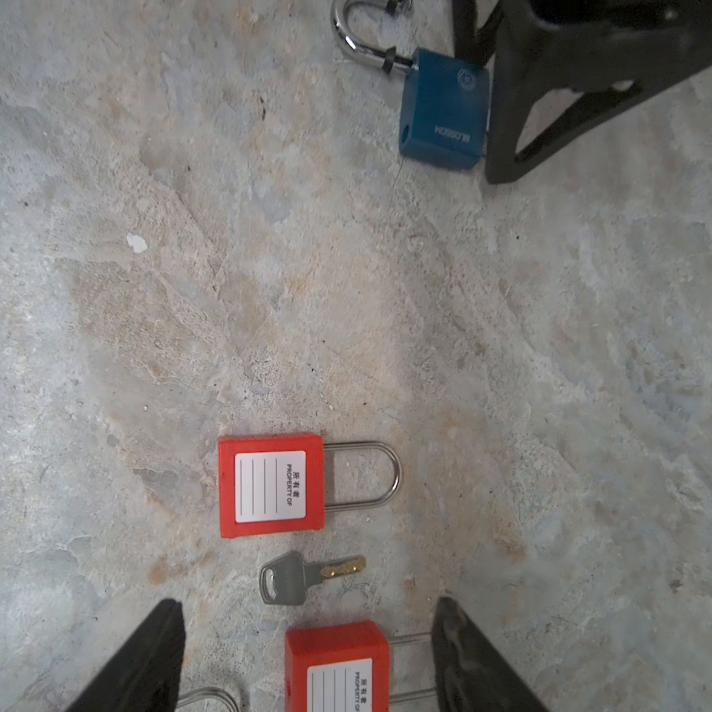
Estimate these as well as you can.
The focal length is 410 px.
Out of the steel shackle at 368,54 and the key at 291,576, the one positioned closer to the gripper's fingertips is the key.
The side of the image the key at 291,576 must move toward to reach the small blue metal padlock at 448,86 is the right.
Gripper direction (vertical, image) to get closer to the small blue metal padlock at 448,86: up.
